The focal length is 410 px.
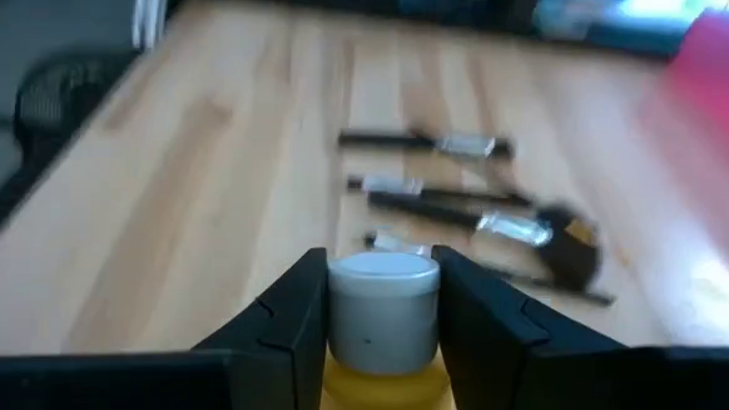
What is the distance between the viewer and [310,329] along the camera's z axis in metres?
0.07

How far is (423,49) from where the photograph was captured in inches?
17.43

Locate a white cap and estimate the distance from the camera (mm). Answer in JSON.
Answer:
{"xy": [381, 300], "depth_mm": 85}

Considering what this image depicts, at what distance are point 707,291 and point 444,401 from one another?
26.5 cm

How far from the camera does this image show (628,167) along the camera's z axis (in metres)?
0.35

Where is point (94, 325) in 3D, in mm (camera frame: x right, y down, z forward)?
(-130, 58, 191)

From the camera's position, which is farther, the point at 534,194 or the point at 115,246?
the point at 534,194

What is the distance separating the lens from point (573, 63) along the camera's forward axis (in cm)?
47.2

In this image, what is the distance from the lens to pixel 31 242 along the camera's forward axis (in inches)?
8.44

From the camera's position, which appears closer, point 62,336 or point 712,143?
point 62,336

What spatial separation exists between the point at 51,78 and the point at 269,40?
766 millimetres

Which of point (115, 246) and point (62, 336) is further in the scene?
point (115, 246)

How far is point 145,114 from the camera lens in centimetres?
30.2

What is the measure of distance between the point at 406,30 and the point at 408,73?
0.318ft

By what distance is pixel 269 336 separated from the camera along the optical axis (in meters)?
0.06

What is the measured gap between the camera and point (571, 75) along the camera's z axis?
17.68 inches

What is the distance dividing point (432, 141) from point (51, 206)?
0.26 meters

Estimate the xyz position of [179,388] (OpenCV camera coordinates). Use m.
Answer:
(-0.016, 0.016, 0.035)
